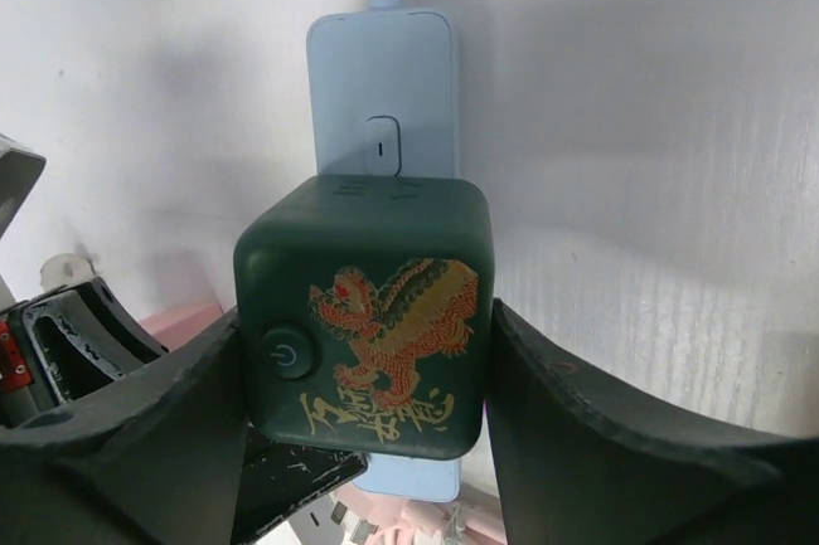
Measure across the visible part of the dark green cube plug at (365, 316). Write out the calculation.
Physical span ≈ 5.1 cm
Opposite edges: (240, 311), (489, 321)
Apparent span = sqrt((489 - 240)^2 + (321 - 311)^2) = 249 px
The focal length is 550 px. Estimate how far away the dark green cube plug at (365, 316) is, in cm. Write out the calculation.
Distance = focal length * physical span / apparent span = 550 * 5.1 / 249 = 11.3 cm
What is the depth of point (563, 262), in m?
0.18
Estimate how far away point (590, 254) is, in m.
0.17
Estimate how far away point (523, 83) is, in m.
0.17
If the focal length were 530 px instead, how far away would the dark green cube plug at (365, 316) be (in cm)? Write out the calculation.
Distance = focal length * physical span / apparent span = 530 * 5.1 / 249 = 10.9 cm
